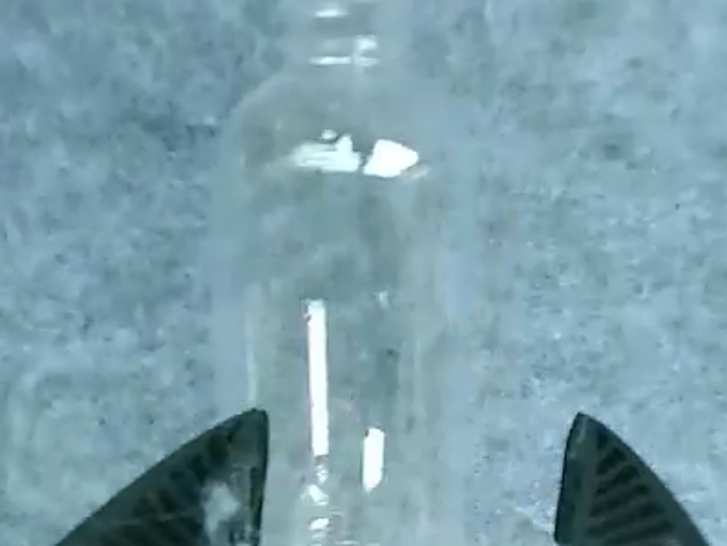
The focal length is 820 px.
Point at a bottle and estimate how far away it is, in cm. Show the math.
Position in the image: (335, 209)
Endpoints: (216, 324), (455, 322)
Size in the image = sqrt((455 - 216)^2 + (324 - 322)^2) = 239 px
True size: about 4.5 cm
Depth = focal length * true size / size in the image = 820 * 4.5 / 239 = 15.4 cm
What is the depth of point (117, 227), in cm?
14.6
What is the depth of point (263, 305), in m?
0.15
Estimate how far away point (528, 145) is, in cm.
14.7
